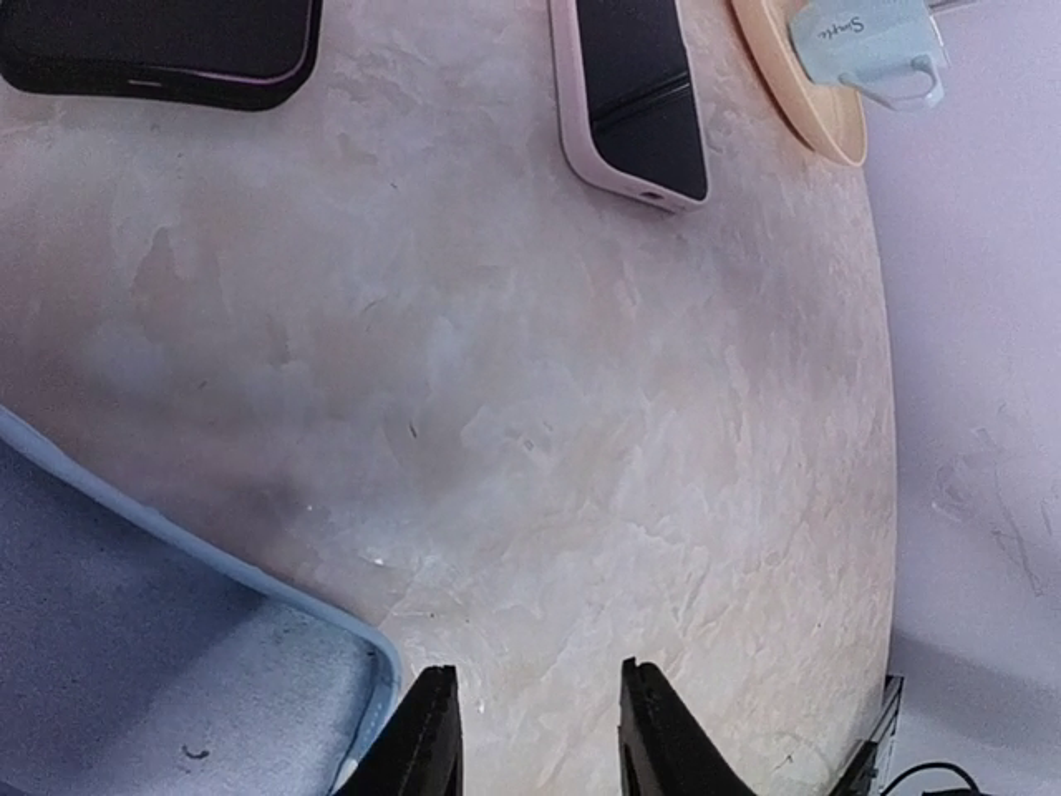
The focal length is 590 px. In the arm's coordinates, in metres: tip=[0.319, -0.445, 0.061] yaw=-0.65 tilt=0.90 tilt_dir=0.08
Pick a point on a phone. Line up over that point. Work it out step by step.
Phone: at (226, 53)
Spot straight below the gripper: (394, 627)
Error right in the picture ≈ -0.052 m
Error up in the picture ≈ 0.126 m
Picture right, in the arm's axes = (cos(yaw), sin(yaw)) = (cos(-0.65), sin(-0.65)) = (0.796, -0.605)
Picture up, in the arm's axes = (-sin(yaw), cos(yaw)) = (0.605, 0.796)
Move = error right · picture right + error up · picture up = -0.052 · (0.796, -0.605) + 0.126 · (0.605, 0.796) = (0.035, 0.132) m
New position = tip + move = (0.319, -0.445) + (0.035, 0.132) = (0.354, -0.313) m
Distance to move = √(0.035² + 0.132²) = 0.137 m
Already lined up (within 0.02 m)? 0.137 ≥ 0.02, so no
